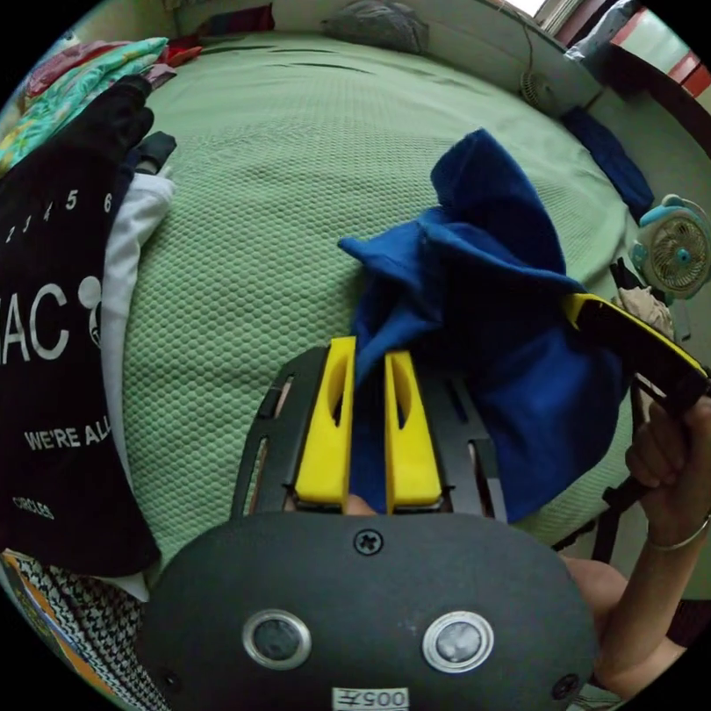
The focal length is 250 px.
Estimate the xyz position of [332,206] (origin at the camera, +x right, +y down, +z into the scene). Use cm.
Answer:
(-2.5, -14.6, 21.8)

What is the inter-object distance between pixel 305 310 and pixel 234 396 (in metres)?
0.087

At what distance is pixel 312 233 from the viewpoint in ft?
0.684

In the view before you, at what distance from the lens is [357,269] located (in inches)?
8.23

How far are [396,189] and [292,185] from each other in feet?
0.374

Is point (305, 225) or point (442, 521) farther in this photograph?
point (305, 225)

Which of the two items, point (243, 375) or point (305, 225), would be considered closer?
point (243, 375)

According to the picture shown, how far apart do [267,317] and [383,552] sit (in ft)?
0.586

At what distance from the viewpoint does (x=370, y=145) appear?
0.254 meters

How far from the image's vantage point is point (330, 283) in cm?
20.3

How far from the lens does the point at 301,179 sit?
0.218m

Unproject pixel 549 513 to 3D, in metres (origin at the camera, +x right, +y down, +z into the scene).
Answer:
(0.225, 0.188, 0.198)

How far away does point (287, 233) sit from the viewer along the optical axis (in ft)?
0.666

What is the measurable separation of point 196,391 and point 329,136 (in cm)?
32.9

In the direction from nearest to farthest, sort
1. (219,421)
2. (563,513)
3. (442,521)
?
(442,521), (219,421), (563,513)

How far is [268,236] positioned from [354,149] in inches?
6.86

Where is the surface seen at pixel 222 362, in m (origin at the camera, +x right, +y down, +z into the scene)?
(-0.103, 0.005, 0.176)

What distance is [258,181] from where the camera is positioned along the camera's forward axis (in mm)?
209

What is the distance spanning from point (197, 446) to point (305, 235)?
198 mm

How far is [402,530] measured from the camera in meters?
0.049

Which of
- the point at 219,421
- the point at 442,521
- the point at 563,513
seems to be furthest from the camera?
the point at 563,513

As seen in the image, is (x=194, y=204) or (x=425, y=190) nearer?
(x=194, y=204)

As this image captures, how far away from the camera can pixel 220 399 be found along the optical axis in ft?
0.569
